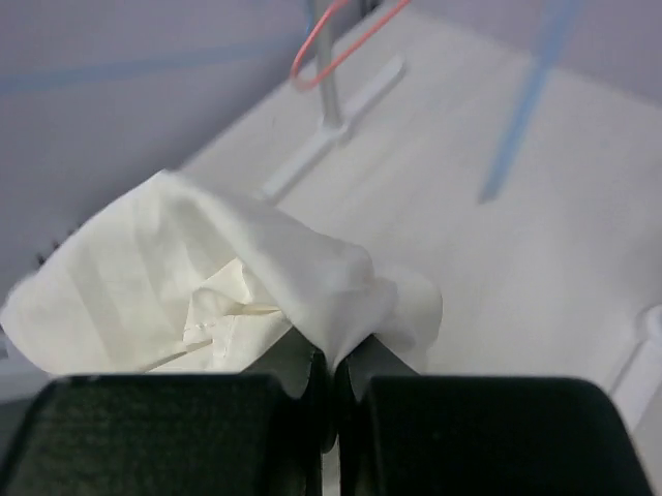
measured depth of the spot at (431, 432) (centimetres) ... 3.1
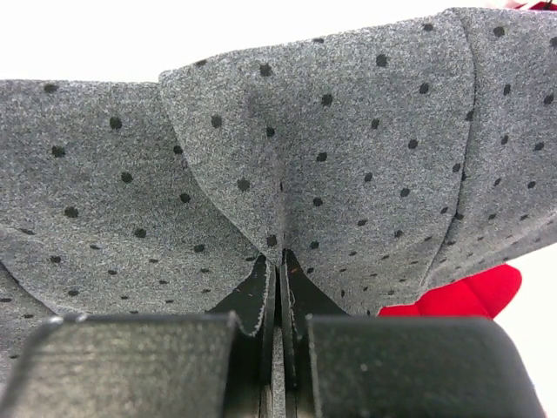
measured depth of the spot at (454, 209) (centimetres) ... 16.3
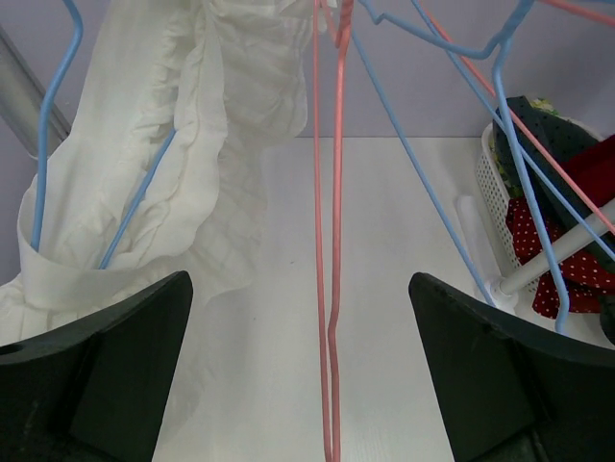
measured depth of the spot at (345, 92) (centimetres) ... 64.9
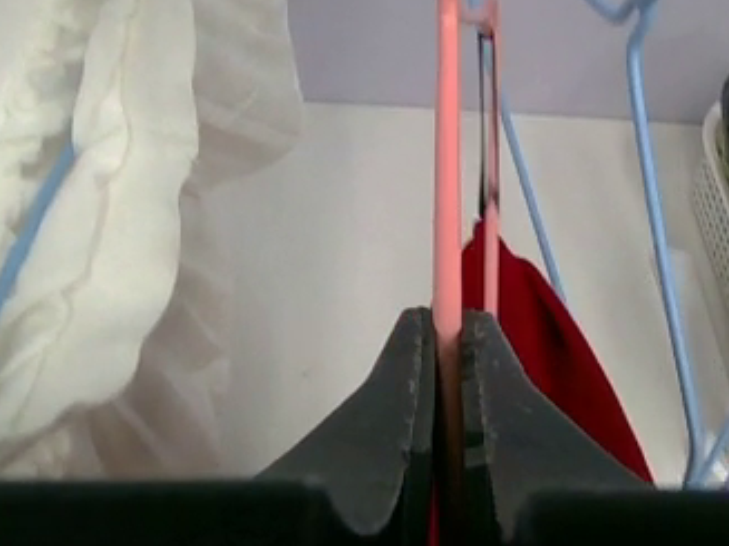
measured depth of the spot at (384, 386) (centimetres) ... 10.9
